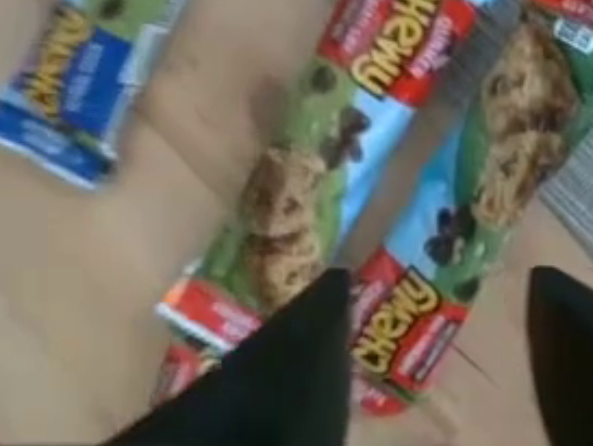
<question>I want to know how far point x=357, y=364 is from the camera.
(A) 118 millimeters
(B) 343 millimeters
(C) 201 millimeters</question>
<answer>C</answer>
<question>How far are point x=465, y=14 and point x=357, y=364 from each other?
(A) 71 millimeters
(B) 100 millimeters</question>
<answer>B</answer>
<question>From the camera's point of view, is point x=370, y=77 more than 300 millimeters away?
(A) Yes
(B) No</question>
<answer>B</answer>
